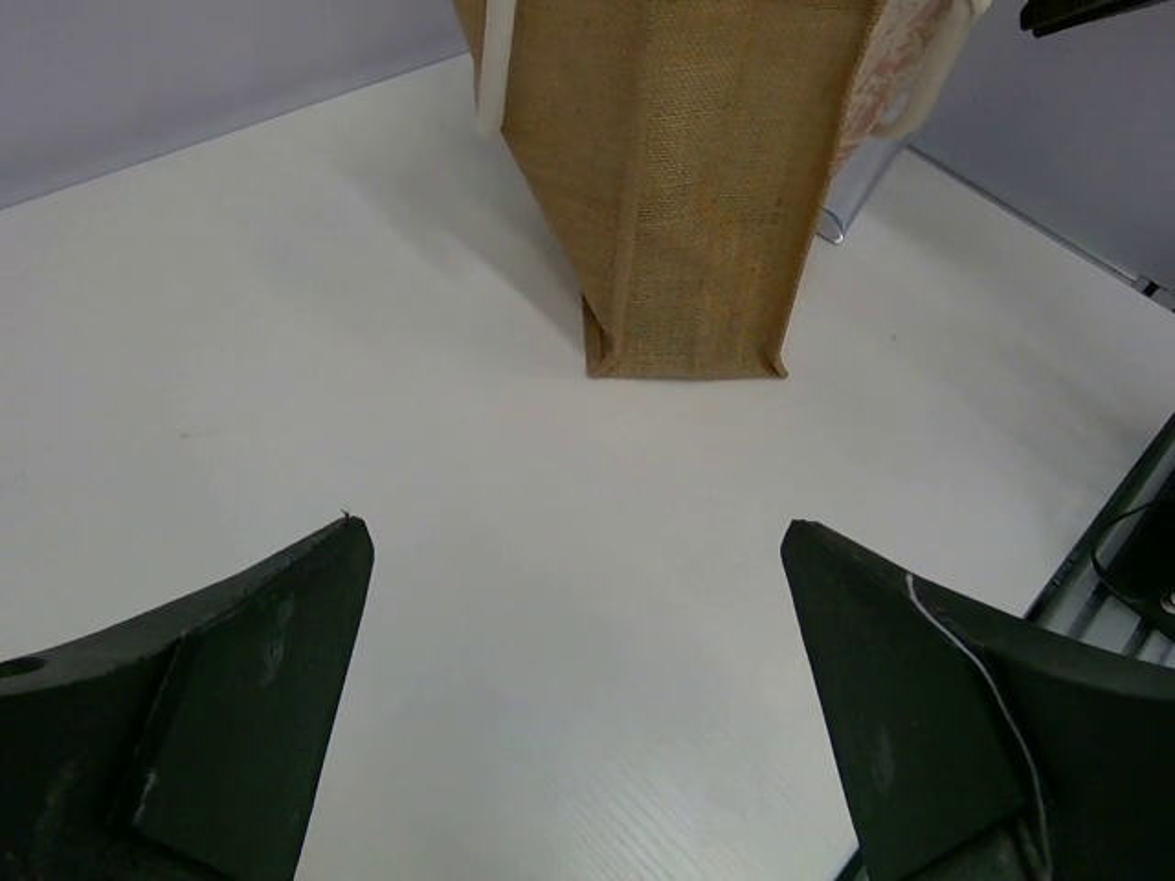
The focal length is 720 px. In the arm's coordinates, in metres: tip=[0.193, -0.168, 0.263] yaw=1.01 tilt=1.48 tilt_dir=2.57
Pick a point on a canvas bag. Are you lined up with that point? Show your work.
Canvas bag: at (671, 127)
Where the gripper would land if lowered straight down: (530, 776)
Error right in the image: about 0.053 m
Error up in the image: about 0.294 m
Image right, in the arm's axes = (cos(yaw), sin(yaw)) = (cos(1.01), sin(1.01)) = (0.532, 0.847)
Image up, in the arm's axes = (-sin(yaw), cos(yaw)) = (-0.847, 0.532)
Move = error right * image right + error up * image up = 0.053 * (0.532, 0.847) + 0.294 * (-0.847, 0.532) = (-0.221, 0.201) m
Target = tip + move = (0.193, -0.168) + (-0.221, 0.201) = (-0.028, 0.033) m
Length of the move = sqrt((-0.221)^2 + 0.201^2) = 0.299 m
Lined up (within 0.02 m)? 0.299 >= 0.02, so no
